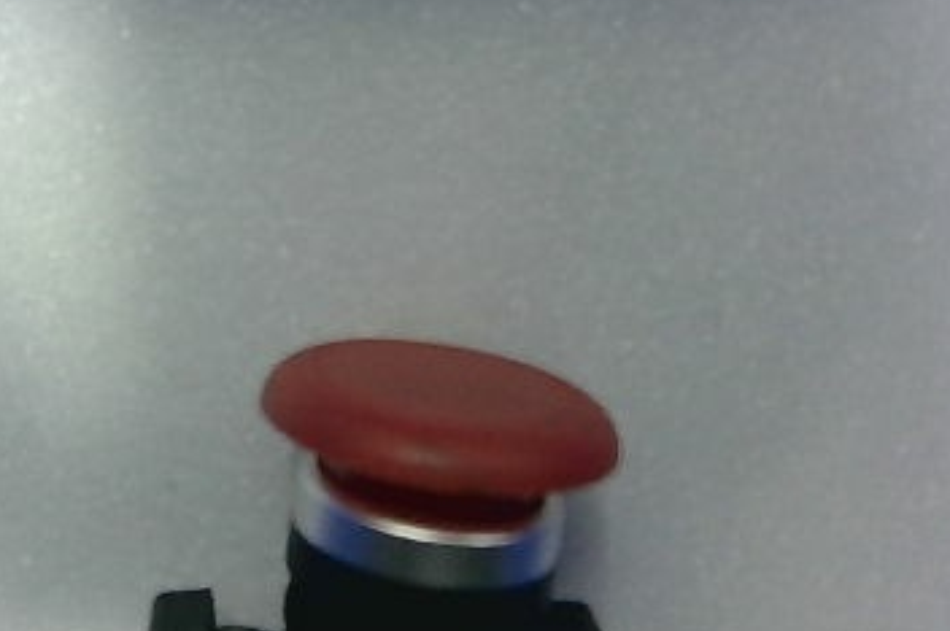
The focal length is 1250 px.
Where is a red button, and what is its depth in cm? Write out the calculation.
Position in the image: (408, 416)
Endpoints: (263, 391), (620, 450)
Span in the image = √((620 - 263)² + (450 - 391)²) = 362 px
Physical span ≈ 3.8 cm
Distance from the camera = focal length · physical span / span in the image = 1250 · 3.8 / 362 = 13.1 cm
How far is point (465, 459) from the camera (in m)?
0.12
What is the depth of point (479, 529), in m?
0.12
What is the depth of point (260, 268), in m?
0.15
